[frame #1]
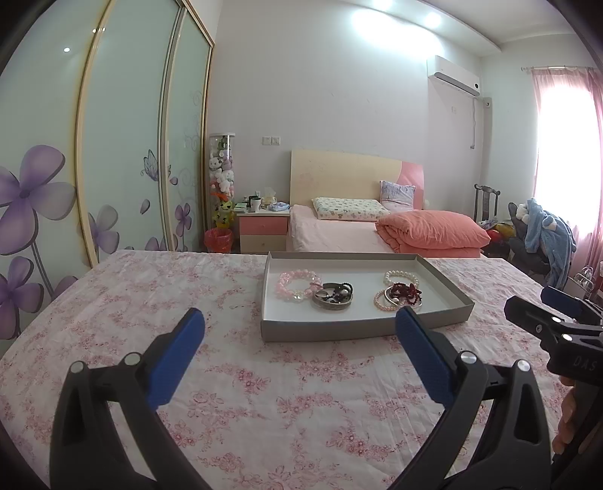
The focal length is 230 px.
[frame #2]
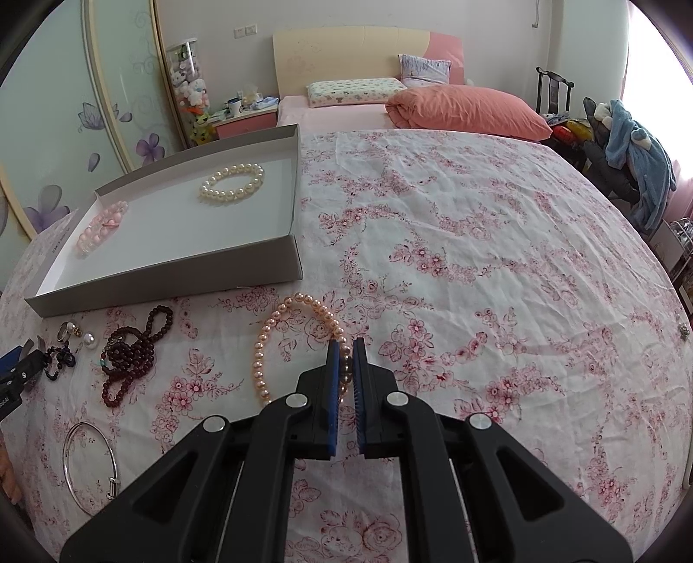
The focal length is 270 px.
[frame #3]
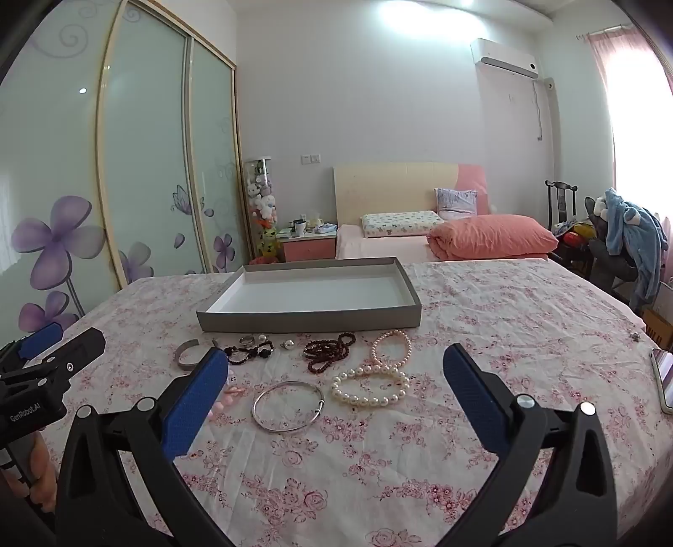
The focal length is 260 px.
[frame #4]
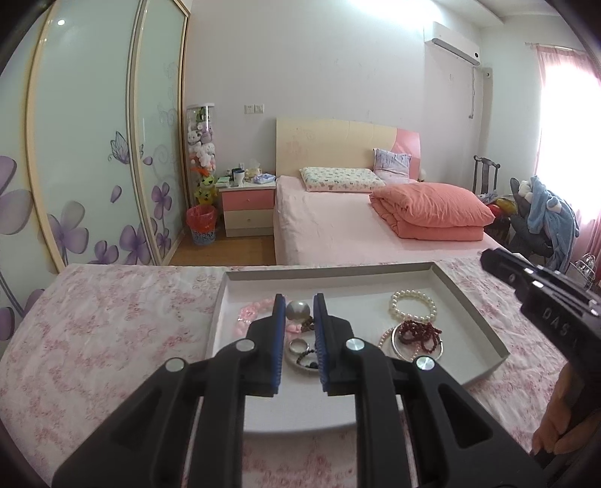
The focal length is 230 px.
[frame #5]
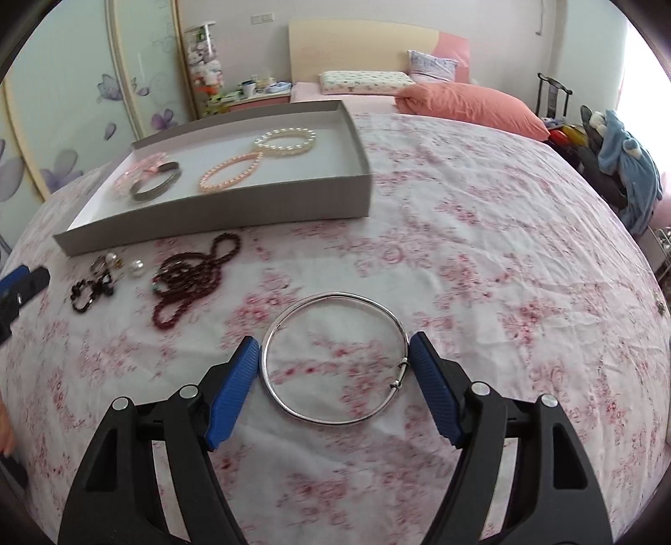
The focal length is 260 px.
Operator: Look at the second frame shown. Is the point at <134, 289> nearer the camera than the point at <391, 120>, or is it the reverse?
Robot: The point at <134, 289>
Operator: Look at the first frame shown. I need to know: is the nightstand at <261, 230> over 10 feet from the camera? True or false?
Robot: False
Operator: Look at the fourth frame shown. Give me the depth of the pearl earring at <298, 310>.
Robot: About 0.4 feet
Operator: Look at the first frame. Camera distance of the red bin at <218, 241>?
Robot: About 6.3 feet
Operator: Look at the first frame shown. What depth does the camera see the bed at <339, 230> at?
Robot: About 5.5 feet
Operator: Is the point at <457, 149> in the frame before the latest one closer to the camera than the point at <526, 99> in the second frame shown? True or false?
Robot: False
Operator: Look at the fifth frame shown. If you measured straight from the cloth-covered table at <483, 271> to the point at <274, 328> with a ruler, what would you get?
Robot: About 0.4 feet
